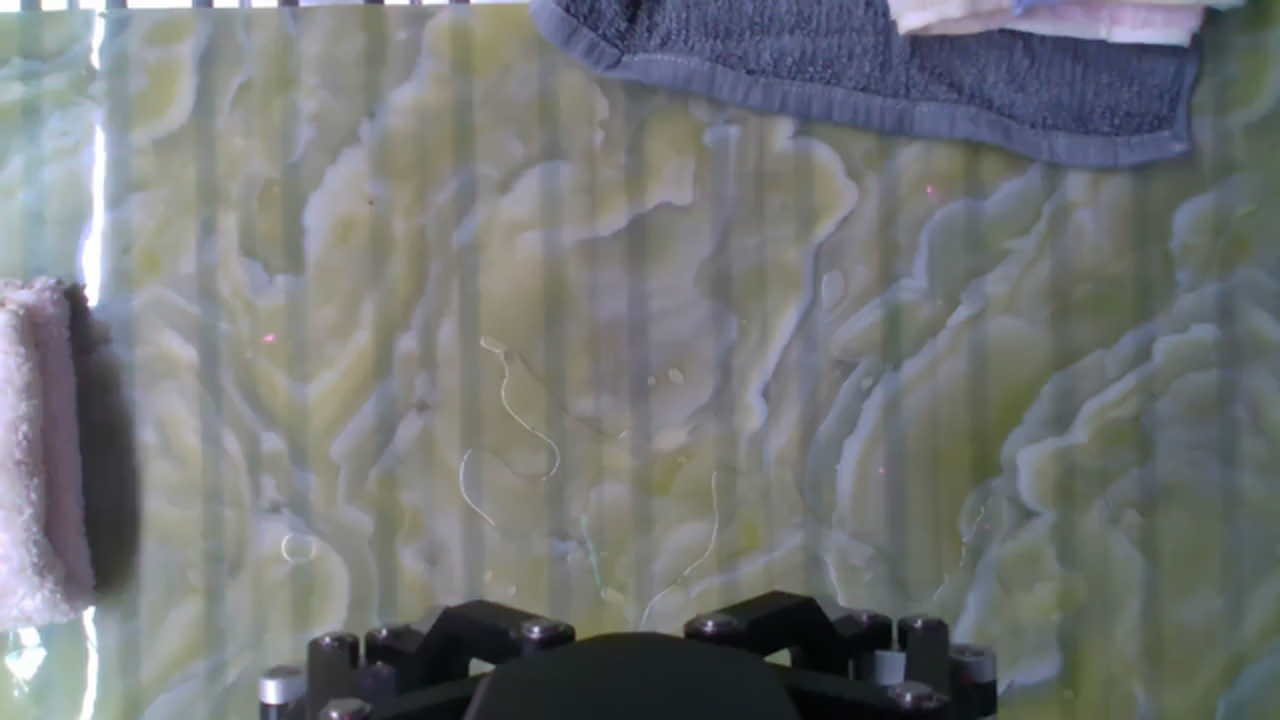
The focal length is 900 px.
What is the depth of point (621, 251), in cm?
42.6
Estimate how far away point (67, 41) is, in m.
0.420
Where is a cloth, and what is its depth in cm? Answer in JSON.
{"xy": [47, 569], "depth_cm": 38.6}
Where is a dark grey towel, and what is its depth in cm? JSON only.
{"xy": [1073, 101], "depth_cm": 42.0}
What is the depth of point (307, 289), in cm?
42.2
